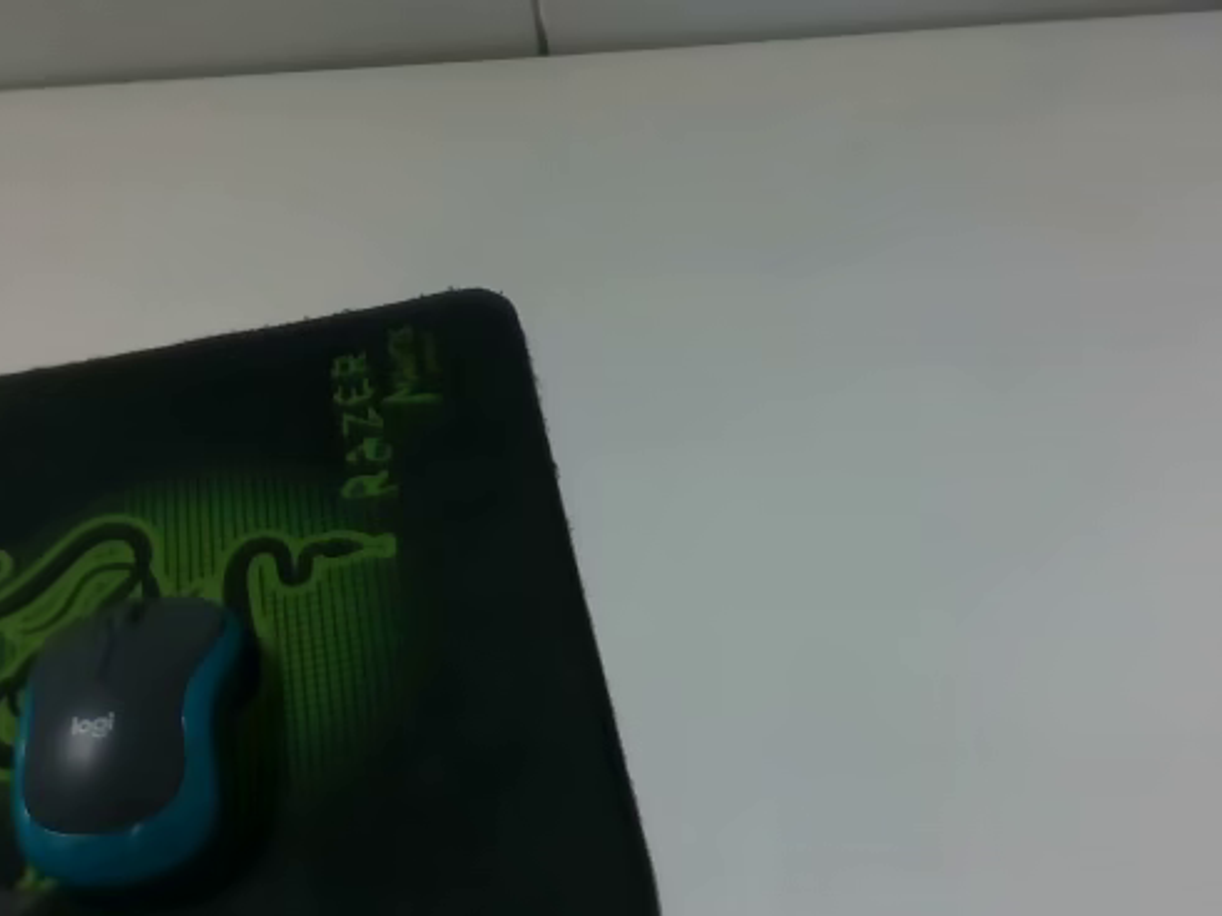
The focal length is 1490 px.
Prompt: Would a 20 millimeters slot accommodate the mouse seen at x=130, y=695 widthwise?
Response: no

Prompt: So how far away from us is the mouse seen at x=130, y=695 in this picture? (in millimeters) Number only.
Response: 402

